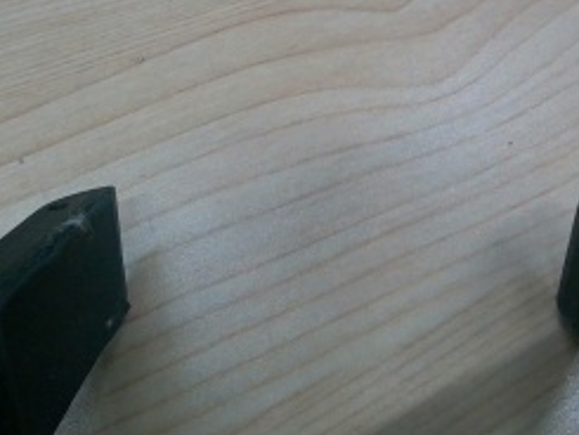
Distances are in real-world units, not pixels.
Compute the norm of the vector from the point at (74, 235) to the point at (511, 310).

Approximately 0.079 m.

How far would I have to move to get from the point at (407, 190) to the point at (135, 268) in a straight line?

Approximately 0.058 m.

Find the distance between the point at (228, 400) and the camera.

Approximately 0.094 m.

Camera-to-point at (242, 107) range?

Approximately 0.119 m.

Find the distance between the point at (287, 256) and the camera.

Approximately 0.104 m.

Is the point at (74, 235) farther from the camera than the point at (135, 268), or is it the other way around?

The point at (135, 268).

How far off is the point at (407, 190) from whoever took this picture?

Approximately 0.108 m.

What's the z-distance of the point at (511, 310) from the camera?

Approximately 0.099 m.

